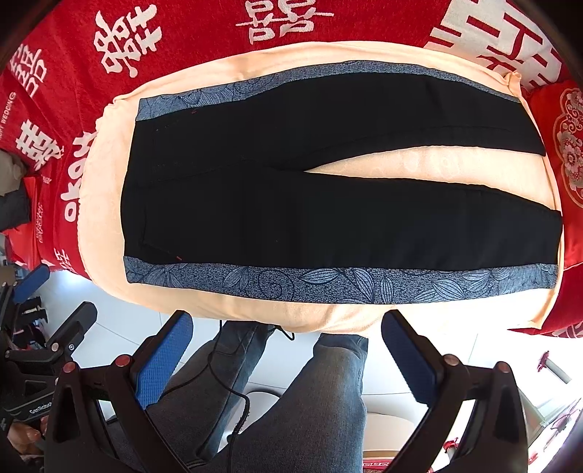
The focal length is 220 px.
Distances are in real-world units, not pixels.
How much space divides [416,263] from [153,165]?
0.435 meters

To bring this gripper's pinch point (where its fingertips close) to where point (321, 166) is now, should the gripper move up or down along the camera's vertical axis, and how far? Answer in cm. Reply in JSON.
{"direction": "up", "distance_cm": 14.4}

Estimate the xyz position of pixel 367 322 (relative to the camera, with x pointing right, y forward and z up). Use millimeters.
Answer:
(118, 300, -108)

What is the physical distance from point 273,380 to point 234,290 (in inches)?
33.64

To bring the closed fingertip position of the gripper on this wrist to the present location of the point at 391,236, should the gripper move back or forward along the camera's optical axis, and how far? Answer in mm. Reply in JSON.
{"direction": "forward", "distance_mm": 122}

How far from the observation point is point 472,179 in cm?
22.9

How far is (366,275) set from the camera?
26.6cm

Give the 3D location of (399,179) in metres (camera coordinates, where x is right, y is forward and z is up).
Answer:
(0.146, 0.255, 0.089)

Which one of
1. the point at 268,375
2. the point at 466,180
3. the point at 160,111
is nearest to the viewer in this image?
the point at 466,180

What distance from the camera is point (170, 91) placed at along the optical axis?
1.136 feet

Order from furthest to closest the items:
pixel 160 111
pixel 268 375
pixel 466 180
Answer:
pixel 268 375, pixel 160 111, pixel 466 180

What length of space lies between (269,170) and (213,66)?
0.285m

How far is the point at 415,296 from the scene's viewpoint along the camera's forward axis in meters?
0.254

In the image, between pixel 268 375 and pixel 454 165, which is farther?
pixel 268 375

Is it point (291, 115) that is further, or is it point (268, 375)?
point (268, 375)

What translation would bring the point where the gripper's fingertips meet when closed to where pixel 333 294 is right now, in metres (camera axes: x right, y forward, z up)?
(0.060, 0.155, -0.024)

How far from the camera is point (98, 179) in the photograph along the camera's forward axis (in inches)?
16.83

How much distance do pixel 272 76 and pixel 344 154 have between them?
0.661ft

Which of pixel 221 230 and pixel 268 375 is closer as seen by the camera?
pixel 221 230

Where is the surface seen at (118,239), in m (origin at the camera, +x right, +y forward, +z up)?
(-0.420, 0.453, 0.022)

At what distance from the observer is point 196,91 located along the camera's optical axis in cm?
32.1

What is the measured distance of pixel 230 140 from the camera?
310mm

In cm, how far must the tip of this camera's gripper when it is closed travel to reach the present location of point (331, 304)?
18.7

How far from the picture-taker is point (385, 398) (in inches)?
31.05

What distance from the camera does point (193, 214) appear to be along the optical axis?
0.318 meters

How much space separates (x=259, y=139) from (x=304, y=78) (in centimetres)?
12.7

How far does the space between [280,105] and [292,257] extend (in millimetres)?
228
